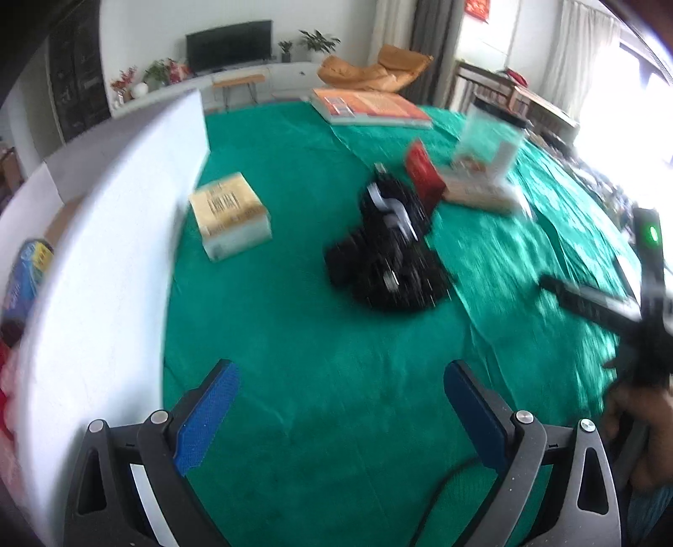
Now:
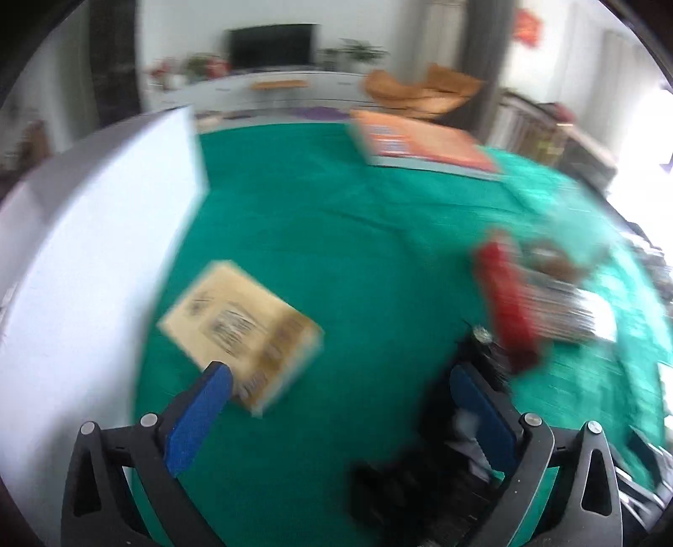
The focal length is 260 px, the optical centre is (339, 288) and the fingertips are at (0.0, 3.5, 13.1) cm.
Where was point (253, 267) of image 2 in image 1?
[251, 176]
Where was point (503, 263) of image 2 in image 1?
[420, 155]
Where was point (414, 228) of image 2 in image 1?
[364, 154]
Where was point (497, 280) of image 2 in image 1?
[415, 164]
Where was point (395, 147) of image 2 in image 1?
[346, 109]
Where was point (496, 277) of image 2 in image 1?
[415, 163]
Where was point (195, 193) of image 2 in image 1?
[205, 150]
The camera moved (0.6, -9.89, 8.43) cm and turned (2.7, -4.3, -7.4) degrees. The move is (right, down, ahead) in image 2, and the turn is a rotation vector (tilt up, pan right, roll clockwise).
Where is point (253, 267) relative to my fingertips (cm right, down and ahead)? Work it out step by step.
Same point in image 1: (251, 176)
Lens distortion: too large to triangulate
Estimated depth ~ 17.3 cm
Right of the camera ~ -6.0 cm
Down from the camera ~ -1.5 cm
Offset = (right, down, depth) - fingertips = (-6.0, -1.5, 17.3) - (0.0, 3.5, 13.1) = (-6.0, -5.0, 4.2) cm
Between the fingers? no
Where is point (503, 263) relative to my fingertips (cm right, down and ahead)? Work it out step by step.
Same point in image 1: (420, 155)
Lens distortion: too large to triangulate
Estimated depth ~ 15.7 cm
Right of the camera ~ 11.6 cm
Down from the camera ~ -1.7 cm
Offset = (right, down, depth) - fingertips = (11.6, -1.7, 15.7) - (0.0, 3.5, 13.1) = (11.6, -5.2, 2.6) cm
Between the fingers? no
